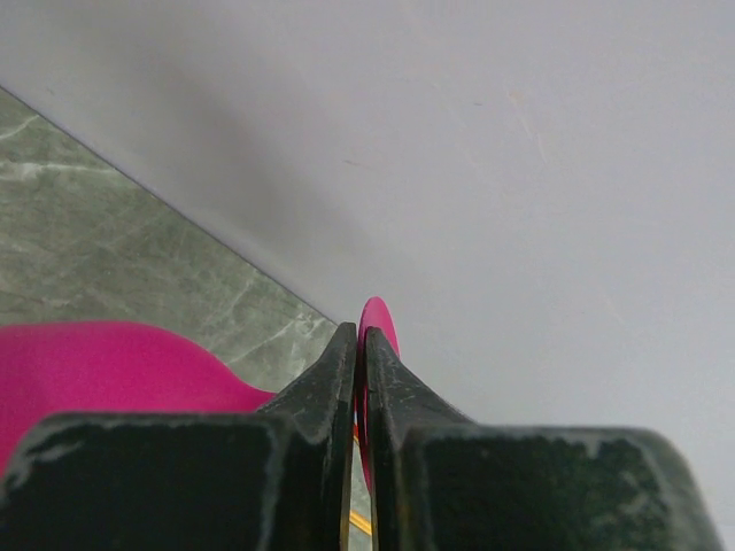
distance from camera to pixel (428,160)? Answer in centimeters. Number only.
27

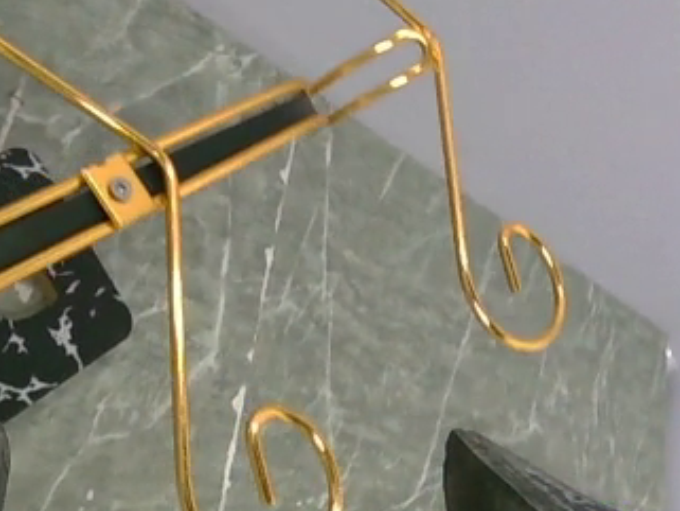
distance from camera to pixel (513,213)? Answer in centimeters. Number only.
87

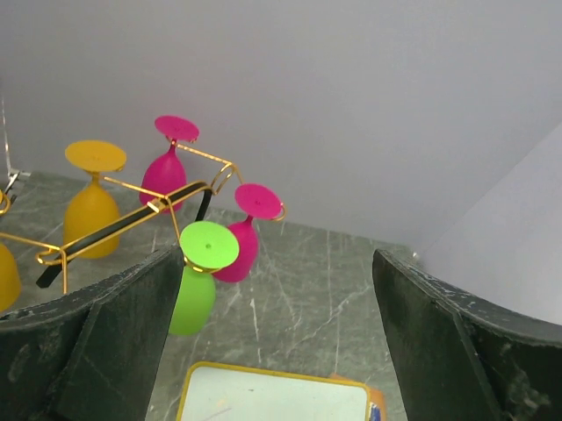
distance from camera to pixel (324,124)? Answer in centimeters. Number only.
79

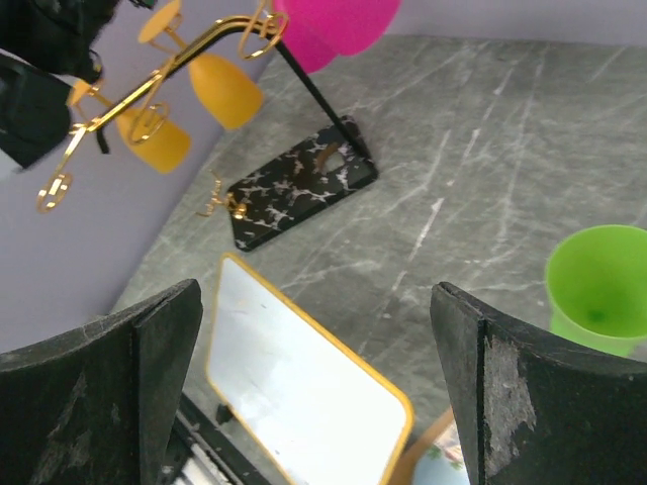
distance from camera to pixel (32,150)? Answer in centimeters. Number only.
32

